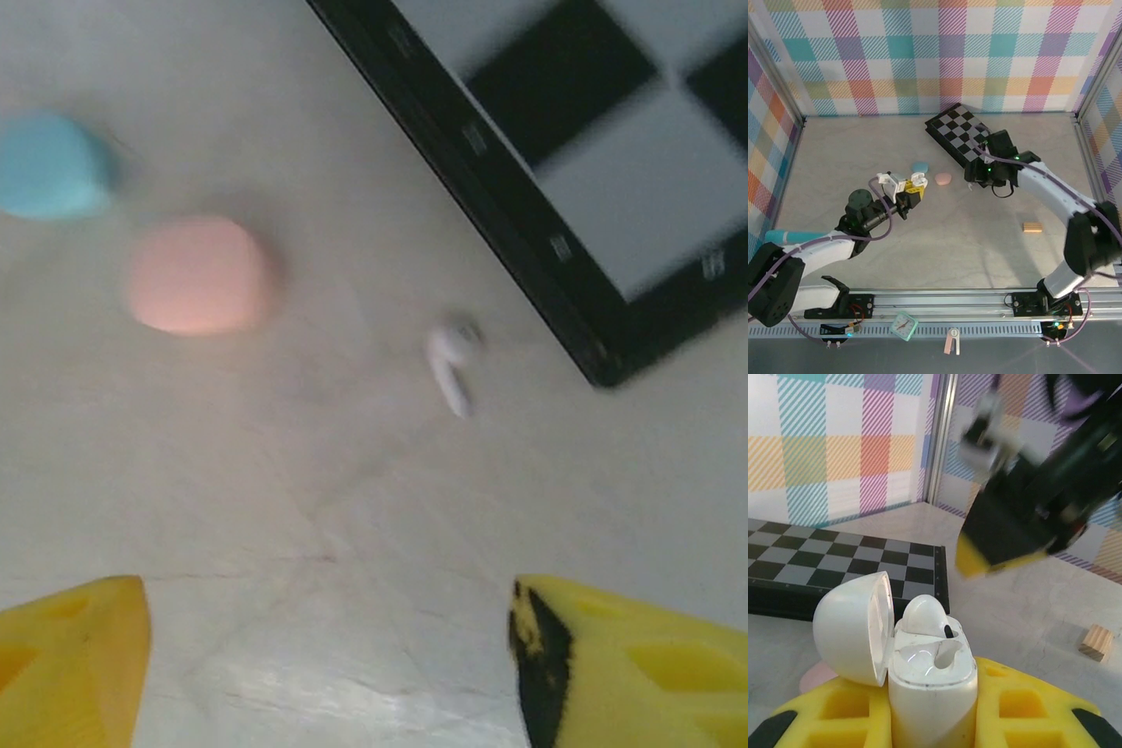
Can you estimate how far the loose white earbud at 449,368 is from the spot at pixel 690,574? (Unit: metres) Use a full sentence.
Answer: The spot at pixel 690,574 and the loose white earbud at 449,368 are 0.098 meters apart.
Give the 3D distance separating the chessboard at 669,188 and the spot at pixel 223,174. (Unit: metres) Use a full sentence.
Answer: As the crow flies, the chessboard at 669,188 to the spot at pixel 223,174 is 0.164 meters.
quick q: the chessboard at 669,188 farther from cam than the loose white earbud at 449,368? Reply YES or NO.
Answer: NO
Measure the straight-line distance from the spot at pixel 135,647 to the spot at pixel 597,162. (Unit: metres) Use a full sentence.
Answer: A straight line from the spot at pixel 135,647 to the spot at pixel 597,162 would be 0.157 meters long.
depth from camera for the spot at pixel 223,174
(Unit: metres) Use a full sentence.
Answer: In this image, the depth of the spot at pixel 223,174 is roughly 0.247 meters.
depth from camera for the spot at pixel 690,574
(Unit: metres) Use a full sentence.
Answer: Looking through the camera, the spot at pixel 690,574 is about 0.197 meters away.
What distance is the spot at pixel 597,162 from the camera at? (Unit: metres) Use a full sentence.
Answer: The spot at pixel 597,162 appears at a camera distance of 0.167 meters.
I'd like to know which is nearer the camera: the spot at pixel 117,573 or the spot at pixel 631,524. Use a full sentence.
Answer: Looking at the spot at pixel 117,573 and the spot at pixel 631,524, what sits nearer the lens is the spot at pixel 631,524.
